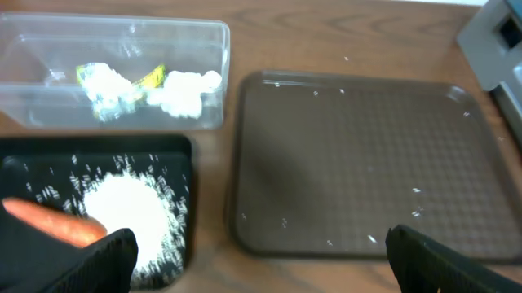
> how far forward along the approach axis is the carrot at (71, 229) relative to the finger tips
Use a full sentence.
The axial distance from the jaws to the carrot at (71, 229) is 15.8 cm.
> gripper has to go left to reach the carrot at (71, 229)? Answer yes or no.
yes
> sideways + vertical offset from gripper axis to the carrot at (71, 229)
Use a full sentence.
In the gripper frame, pointing the fingers straight at the carrot at (71, 229) calls for a shift of 22.0 cm to the left and 14.6 cm down.
